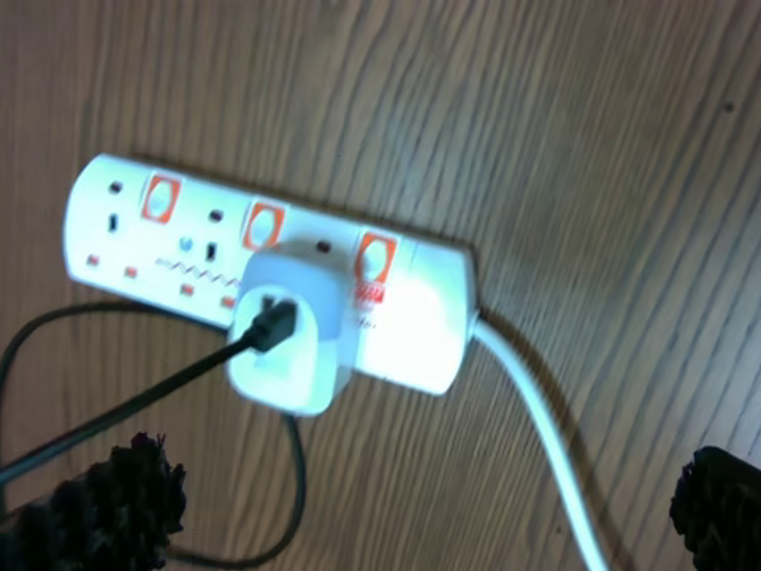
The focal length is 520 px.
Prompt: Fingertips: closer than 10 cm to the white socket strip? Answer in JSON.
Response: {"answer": false}

